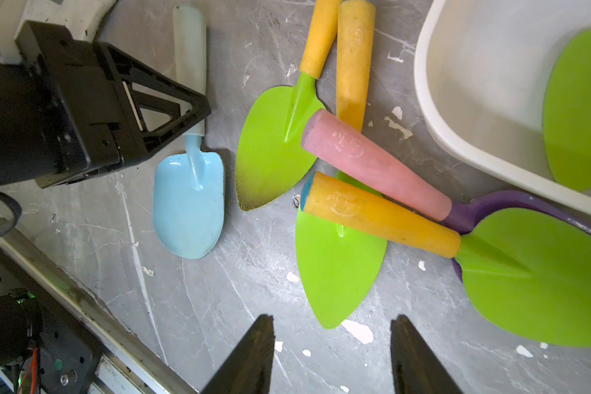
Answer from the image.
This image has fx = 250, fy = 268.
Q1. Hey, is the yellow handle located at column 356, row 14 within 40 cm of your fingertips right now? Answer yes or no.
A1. yes

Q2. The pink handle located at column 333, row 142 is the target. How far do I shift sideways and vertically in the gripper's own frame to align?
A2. 0.4 cm to the right; 4.4 cm up

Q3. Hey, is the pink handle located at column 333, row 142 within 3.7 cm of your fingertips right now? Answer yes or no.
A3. no

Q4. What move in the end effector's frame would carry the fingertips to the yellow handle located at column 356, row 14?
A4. 1.9 cm to the right; 10.8 cm up; 13.0 cm forward

